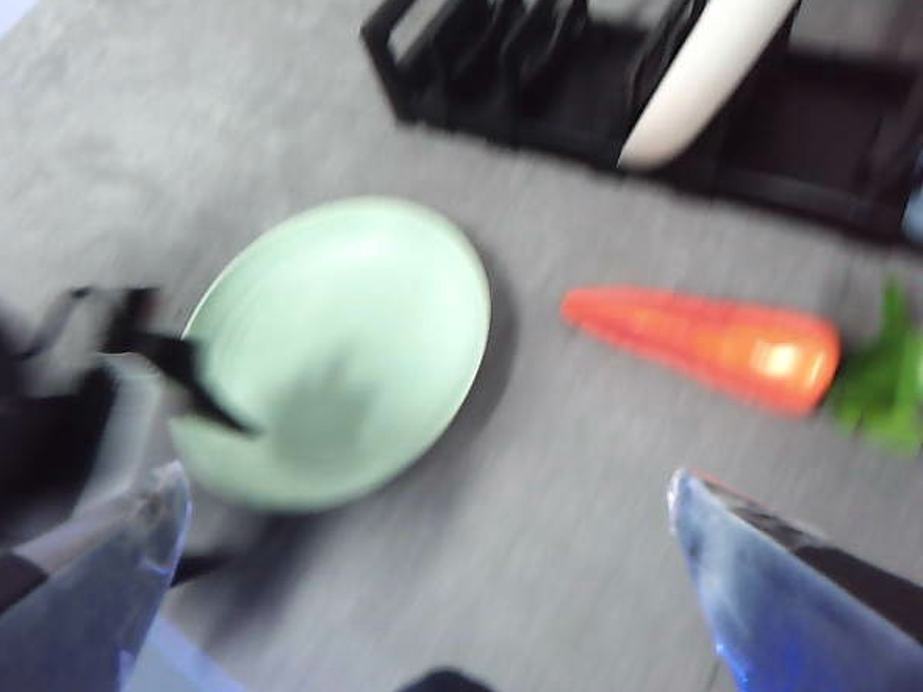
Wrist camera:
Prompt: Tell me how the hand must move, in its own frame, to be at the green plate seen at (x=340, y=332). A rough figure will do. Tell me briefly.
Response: You'd move 6 cm left, 8 cm down and 30 cm forward.

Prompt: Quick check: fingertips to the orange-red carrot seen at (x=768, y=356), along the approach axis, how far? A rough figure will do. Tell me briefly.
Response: It's 19 cm.

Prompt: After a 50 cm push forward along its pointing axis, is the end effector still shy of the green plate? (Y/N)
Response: N.

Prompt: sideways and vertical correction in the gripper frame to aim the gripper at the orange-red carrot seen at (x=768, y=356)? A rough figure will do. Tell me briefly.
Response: The gripper should go 15 cm right and 5 cm down.

